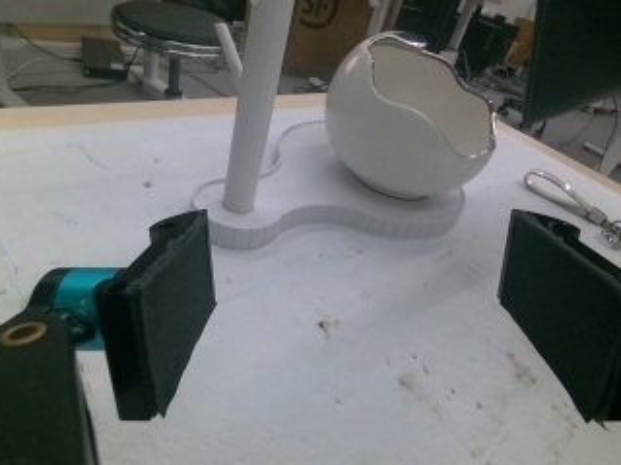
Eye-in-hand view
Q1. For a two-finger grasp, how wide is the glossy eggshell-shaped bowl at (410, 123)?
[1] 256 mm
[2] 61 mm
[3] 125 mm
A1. 3

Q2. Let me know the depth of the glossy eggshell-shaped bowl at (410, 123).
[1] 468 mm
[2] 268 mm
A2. 2

